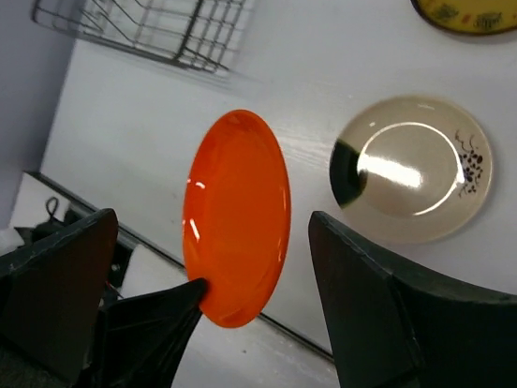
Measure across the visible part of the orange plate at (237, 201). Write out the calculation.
True size ~ 14.3 cm
Opposite edges: (236, 111), (236, 326)
Size in the image = 326 - 111 = 215 px
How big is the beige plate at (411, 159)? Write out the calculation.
True size ~ 14.9 cm
Opposite edges: (411, 97), (411, 242)
Size in the image = 242 - 97 = 145 px
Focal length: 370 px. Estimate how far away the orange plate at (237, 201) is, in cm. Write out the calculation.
Distance from the camera = focal length * true size / size in the image = 370 * 14.3 / 215 = 24.6 cm
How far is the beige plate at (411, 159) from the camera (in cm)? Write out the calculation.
Distance from the camera = focal length * true size / size in the image = 370 * 14.9 / 145 = 38.0 cm
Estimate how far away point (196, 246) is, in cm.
30.6
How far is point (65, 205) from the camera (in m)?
0.717
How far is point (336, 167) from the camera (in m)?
0.412
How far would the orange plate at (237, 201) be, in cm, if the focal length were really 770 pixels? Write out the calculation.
Distance from the camera = focal length * true size / size in the image = 770 * 14.3 / 215 = 51.2 cm
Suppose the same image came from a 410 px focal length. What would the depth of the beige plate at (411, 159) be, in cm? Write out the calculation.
Distance from the camera = focal length * true size / size in the image = 410 * 14.9 / 145 = 42.1 cm
